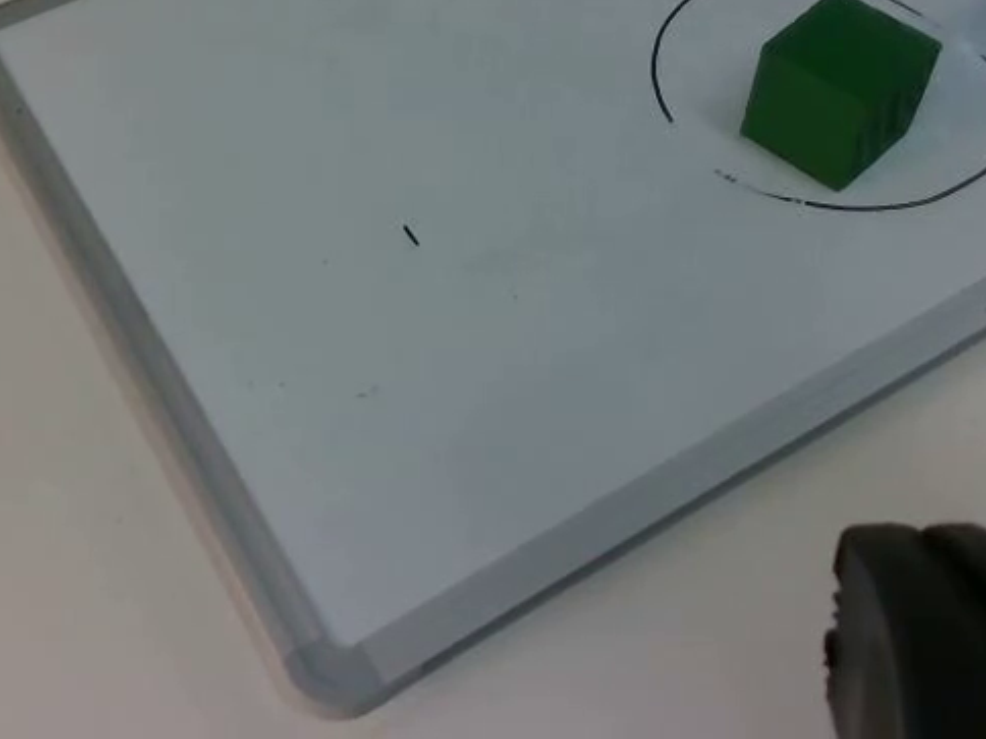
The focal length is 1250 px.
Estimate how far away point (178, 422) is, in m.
0.454
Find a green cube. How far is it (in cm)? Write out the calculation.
Position in the image: (842, 76)
Edges: (796, 165), (876, 11)
Size in the image = √((876 − 796)² + (165 − 11)²) = 174 px
Real size ≈ 6.7 cm
Depth = focal length × real size ÷ size in the image = 1250 × 6.7 ÷ 174 = 48.1 cm
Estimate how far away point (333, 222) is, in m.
0.512
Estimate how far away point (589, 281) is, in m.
0.487
